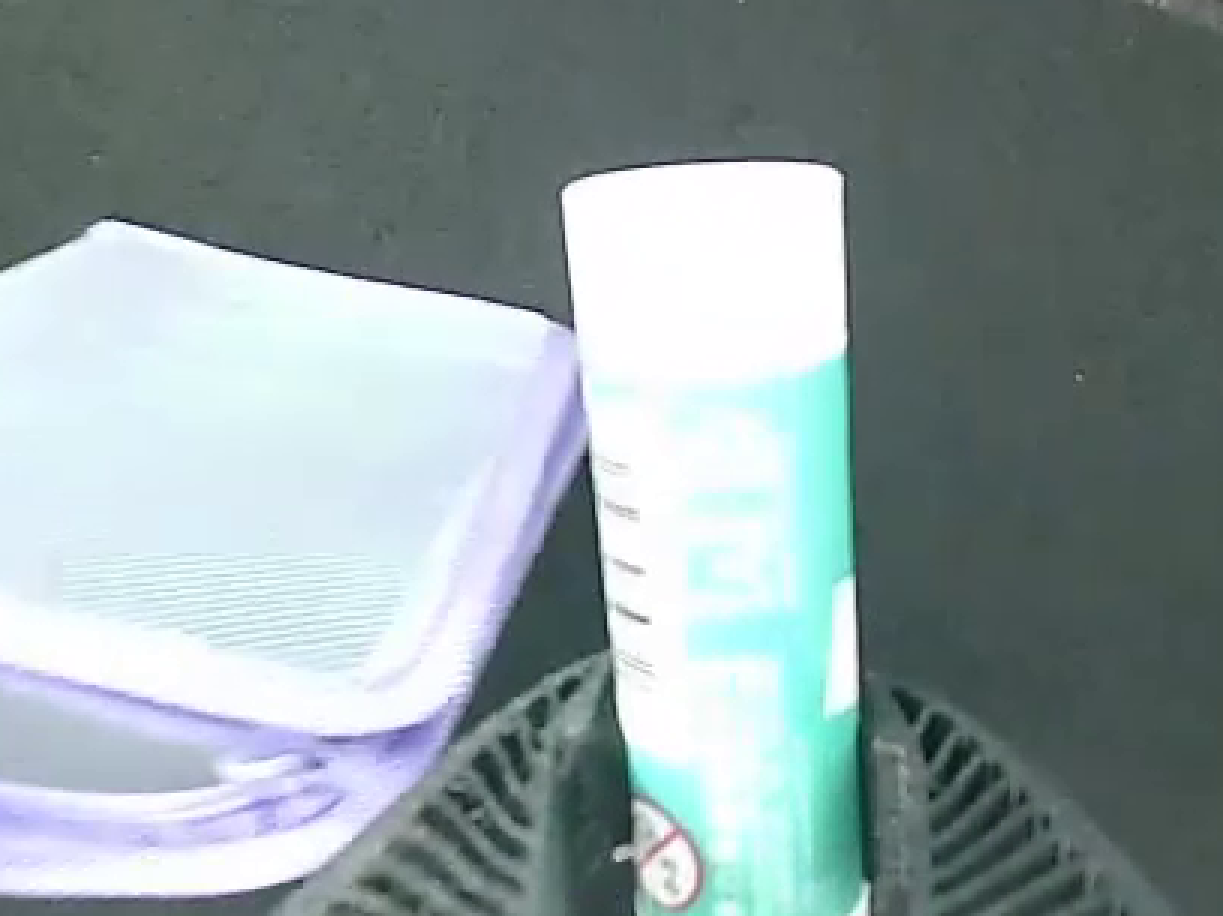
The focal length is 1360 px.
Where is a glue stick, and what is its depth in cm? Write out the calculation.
Pixel: (728, 629)
Endpoints: (615, 665), (859, 656)
Apparent size = sqrt((859 - 615)^2 + (665 - 656)^2) = 244 px
True size: about 2.2 cm
Distance from the camera = focal length * true size / apparent size = 1360 * 2.2 / 244 = 12.3 cm
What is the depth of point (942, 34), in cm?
37.9
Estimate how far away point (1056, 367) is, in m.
0.354
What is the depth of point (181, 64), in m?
0.371
